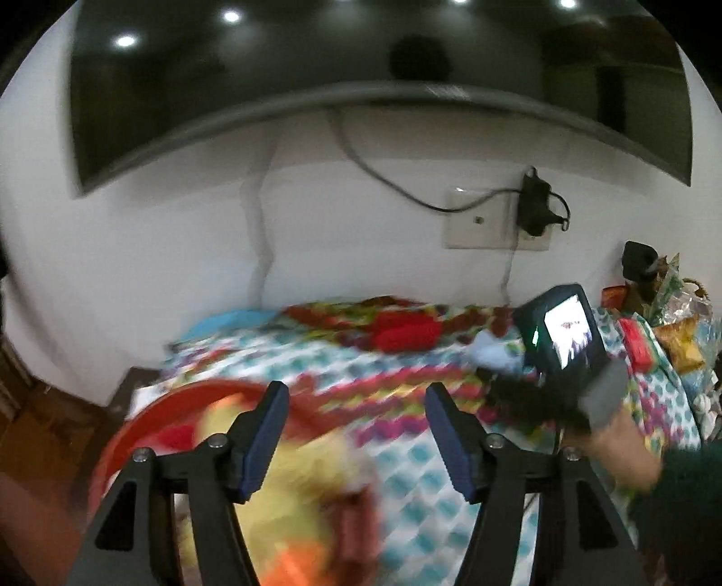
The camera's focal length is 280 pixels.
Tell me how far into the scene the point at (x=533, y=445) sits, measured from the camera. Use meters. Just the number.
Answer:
0.236
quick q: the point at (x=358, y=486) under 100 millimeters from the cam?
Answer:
No
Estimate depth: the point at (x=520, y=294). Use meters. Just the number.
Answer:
0.402
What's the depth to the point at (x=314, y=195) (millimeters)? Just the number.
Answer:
329
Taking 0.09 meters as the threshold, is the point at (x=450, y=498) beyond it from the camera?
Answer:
Yes
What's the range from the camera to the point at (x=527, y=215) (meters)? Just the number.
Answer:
0.285
